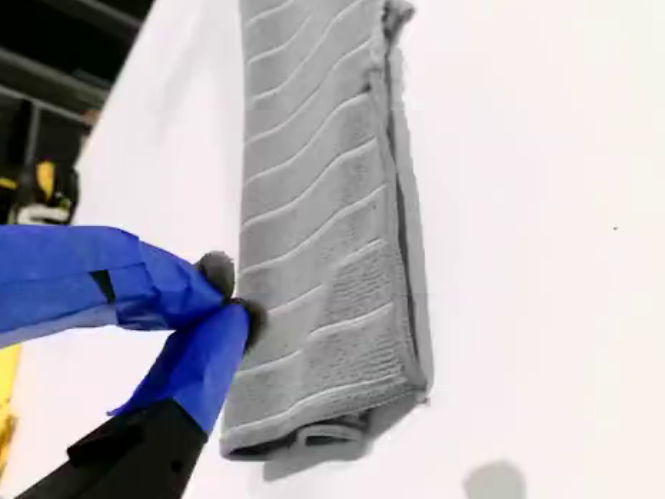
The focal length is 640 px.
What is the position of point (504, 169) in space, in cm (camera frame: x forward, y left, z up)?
(22.5, -5.8, 2.7)

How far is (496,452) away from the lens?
0.193m

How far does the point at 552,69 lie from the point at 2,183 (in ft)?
3.477

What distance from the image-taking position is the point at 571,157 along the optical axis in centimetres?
20.2

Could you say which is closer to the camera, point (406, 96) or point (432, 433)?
point (432, 433)

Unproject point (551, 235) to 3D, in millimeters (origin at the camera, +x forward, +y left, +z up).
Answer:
(200, -66, 4)

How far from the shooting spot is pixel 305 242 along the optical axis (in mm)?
315

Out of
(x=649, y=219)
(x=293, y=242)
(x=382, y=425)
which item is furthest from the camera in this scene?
(x=293, y=242)

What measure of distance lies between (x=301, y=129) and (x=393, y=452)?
0.599 ft

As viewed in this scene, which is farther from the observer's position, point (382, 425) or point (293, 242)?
point (293, 242)

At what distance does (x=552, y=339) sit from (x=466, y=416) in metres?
0.039

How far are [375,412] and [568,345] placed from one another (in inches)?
3.45

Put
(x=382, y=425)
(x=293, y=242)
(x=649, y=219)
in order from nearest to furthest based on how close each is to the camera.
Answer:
1. (x=649, y=219)
2. (x=382, y=425)
3. (x=293, y=242)

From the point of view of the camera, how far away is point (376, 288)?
254 millimetres

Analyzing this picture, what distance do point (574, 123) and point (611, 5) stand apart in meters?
0.038

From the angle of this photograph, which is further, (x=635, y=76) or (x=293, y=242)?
(x=293, y=242)

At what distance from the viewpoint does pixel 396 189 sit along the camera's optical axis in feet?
0.906

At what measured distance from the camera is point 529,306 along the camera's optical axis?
0.199 metres

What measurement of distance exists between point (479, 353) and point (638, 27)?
0.352 feet

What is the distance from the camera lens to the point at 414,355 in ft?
0.768

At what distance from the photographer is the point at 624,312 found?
172 mm

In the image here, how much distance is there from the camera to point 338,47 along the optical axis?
0.325 meters

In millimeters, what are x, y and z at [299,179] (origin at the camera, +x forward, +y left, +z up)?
(335, 17, 37)
